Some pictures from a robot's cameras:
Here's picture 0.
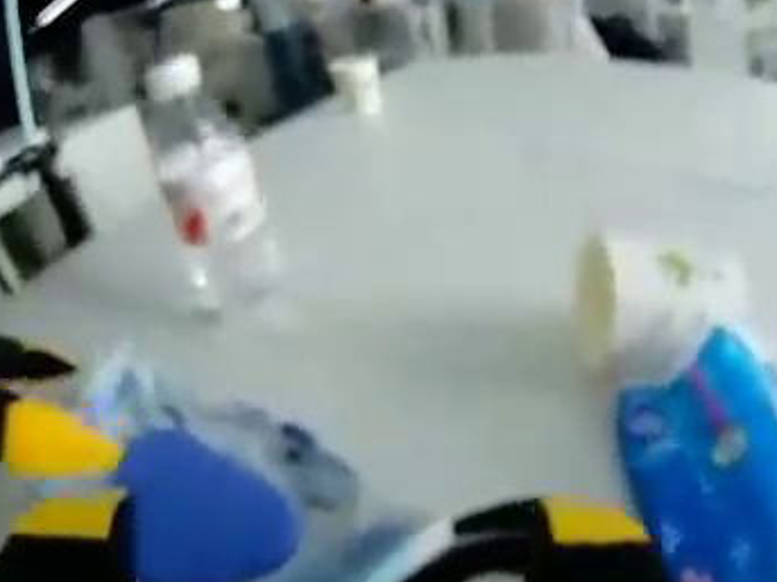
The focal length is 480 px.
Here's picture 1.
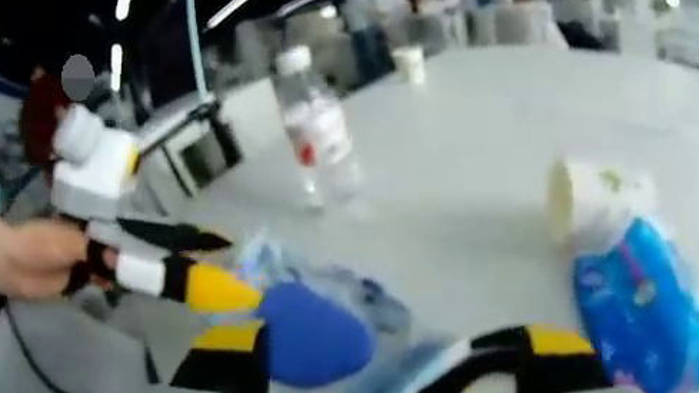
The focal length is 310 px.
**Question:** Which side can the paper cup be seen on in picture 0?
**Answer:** right

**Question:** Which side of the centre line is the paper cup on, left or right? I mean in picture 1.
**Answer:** right

